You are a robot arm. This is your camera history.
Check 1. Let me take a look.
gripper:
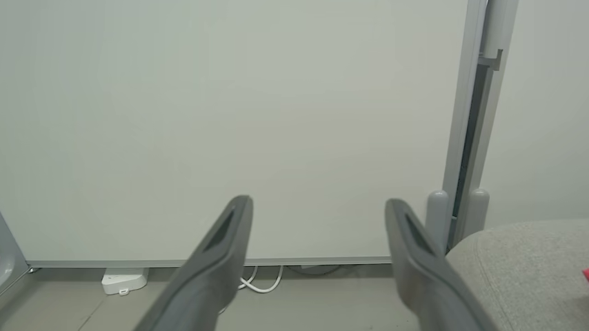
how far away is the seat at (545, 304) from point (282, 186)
About 47.9 centimetres.

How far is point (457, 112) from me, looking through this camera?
About 57.5 centimetres.

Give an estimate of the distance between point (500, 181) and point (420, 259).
About 65.6 centimetres.

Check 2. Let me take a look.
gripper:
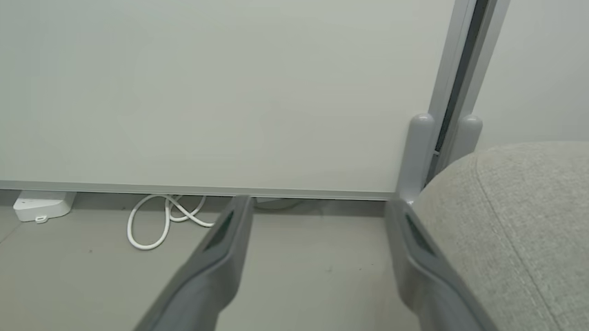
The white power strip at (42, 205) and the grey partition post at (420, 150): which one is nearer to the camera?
The grey partition post.

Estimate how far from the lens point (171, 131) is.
About 57.4 centimetres.

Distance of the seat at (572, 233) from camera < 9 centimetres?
No.

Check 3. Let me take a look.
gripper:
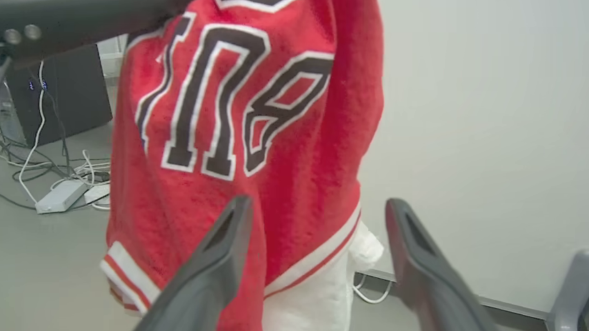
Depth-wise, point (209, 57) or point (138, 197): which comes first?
Point (209, 57).

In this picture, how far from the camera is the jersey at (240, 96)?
About 12.7 centimetres.

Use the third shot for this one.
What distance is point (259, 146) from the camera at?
About 14.4 centimetres.

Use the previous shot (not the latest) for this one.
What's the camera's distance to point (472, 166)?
About 25.2 centimetres.

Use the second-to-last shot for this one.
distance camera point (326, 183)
About 61.5 centimetres.

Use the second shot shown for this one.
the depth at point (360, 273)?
About 55.9 centimetres.

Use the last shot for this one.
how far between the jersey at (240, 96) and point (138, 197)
About 5.9 centimetres.

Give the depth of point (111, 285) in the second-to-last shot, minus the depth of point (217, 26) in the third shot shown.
42.9 centimetres.

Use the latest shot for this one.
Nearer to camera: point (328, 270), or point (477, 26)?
Point (328, 270).

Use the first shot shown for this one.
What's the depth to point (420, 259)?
About 7.5 centimetres.

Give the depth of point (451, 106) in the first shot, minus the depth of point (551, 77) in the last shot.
9.0 centimetres.

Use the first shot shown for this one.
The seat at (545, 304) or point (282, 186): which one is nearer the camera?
The seat at (545, 304).

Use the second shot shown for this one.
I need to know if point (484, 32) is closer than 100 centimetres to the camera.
Yes.

